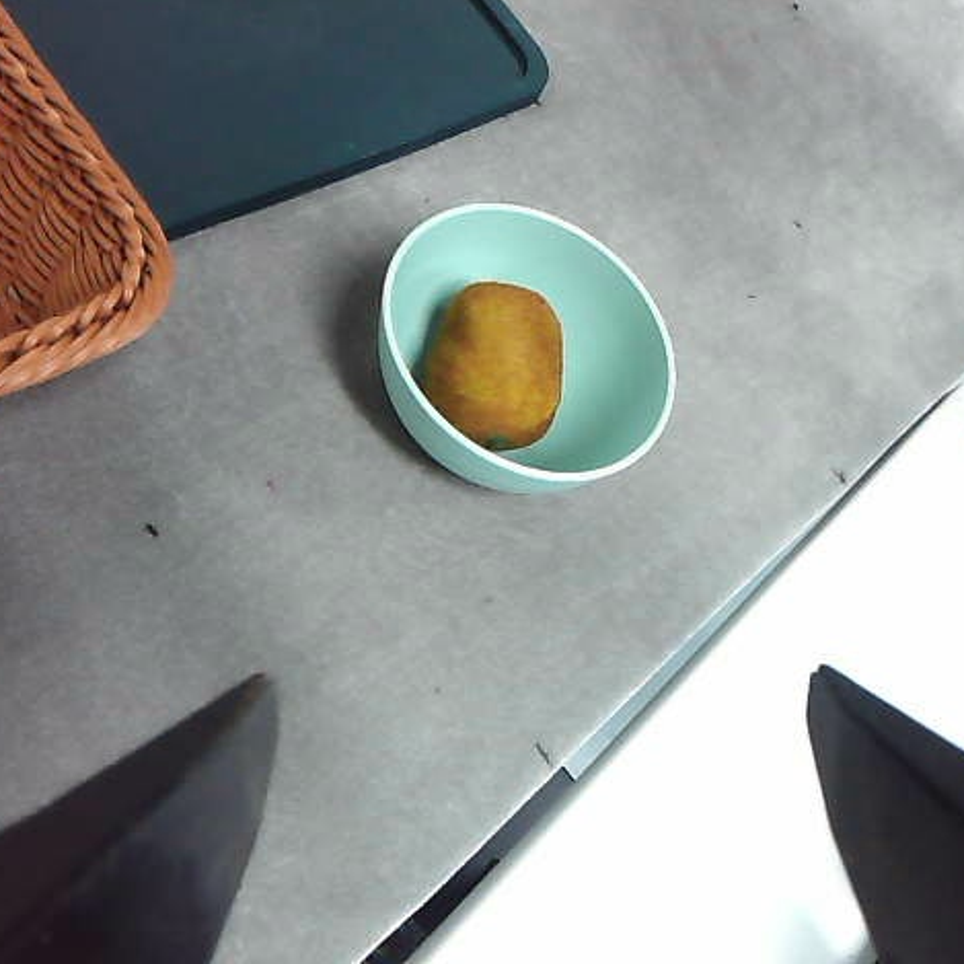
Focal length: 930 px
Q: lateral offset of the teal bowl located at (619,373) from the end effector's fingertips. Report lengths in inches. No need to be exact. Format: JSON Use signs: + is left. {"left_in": -1}
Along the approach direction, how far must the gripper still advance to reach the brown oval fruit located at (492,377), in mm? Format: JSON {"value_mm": 232}
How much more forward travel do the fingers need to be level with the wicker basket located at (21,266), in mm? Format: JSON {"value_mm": 215}
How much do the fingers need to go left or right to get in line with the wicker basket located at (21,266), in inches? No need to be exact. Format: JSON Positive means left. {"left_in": 7}
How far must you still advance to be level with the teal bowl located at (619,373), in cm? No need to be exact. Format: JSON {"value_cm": 28}
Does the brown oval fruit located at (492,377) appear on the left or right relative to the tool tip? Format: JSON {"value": "left"}
